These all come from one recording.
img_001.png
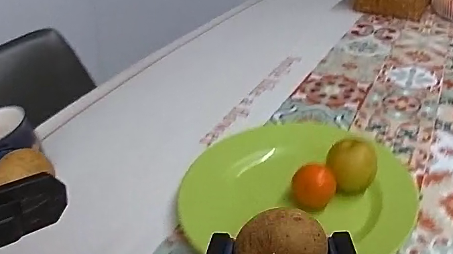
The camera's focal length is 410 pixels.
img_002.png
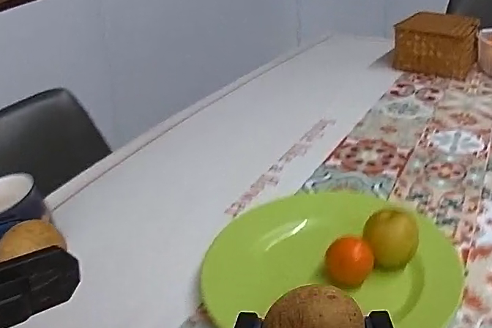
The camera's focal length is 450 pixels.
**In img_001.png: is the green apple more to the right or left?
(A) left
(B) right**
(B)

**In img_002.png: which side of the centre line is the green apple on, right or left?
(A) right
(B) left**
(A)

